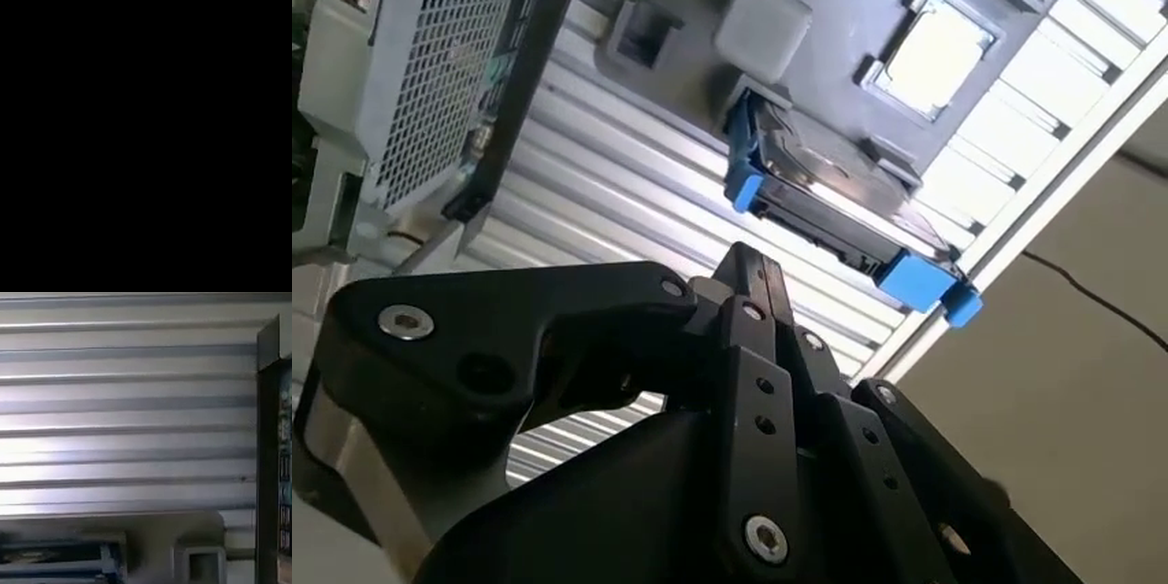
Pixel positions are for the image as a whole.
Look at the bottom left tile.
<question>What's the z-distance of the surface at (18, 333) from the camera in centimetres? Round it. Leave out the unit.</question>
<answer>38</answer>
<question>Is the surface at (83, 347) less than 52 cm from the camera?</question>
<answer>Yep.</answer>
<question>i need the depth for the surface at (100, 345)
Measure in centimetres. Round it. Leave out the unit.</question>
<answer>38</answer>
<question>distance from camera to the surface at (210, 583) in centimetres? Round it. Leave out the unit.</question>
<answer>37</answer>
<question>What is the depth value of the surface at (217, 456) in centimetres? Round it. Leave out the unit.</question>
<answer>39</answer>
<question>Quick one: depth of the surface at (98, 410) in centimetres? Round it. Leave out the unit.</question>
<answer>38</answer>
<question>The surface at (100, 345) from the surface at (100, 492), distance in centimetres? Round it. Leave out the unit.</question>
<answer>11</answer>
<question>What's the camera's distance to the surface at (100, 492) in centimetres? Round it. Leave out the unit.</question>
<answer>37</answer>
